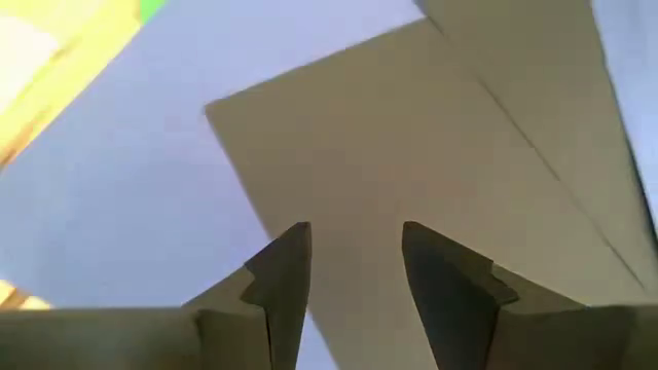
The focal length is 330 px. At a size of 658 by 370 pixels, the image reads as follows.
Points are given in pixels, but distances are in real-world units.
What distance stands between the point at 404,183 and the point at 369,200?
0.019 meters

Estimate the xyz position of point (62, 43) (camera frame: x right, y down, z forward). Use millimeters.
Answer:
(-96, -52, 120)

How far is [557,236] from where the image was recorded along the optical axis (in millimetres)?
177

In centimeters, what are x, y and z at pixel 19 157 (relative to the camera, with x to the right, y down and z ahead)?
(-10.8, -1.0, 11.5)

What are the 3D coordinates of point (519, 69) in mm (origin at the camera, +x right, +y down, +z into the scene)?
(105, -64, 180)

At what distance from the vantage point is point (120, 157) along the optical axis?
12.4cm

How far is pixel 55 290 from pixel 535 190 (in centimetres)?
21.8

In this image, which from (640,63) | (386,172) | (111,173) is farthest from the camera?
(640,63)

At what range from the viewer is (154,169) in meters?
0.127

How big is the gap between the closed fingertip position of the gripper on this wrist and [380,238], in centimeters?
4.4

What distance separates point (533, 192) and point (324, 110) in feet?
0.392

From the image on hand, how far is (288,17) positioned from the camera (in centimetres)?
14.6

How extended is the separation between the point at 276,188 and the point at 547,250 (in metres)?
0.146

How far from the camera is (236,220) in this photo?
0.440 ft

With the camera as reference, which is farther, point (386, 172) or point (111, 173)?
point (386, 172)

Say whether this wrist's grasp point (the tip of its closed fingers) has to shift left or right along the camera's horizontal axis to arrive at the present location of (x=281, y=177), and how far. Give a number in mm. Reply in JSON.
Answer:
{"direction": "left", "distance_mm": 30}

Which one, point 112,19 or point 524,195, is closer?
point 112,19

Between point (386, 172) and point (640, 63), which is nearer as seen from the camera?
point (386, 172)

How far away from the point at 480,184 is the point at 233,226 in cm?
12.0

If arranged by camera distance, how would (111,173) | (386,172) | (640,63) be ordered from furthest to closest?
(640,63), (386,172), (111,173)

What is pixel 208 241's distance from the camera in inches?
5.15

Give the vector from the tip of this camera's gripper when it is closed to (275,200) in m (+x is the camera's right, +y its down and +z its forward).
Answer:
(-0.032, -0.012, 0.030)

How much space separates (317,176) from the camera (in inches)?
5.70

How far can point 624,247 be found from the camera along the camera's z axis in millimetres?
190

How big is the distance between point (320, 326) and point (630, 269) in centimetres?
18.4

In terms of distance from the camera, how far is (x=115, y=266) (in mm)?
122

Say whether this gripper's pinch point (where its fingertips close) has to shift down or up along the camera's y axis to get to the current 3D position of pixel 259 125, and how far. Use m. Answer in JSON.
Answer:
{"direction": "up", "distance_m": 0.044}
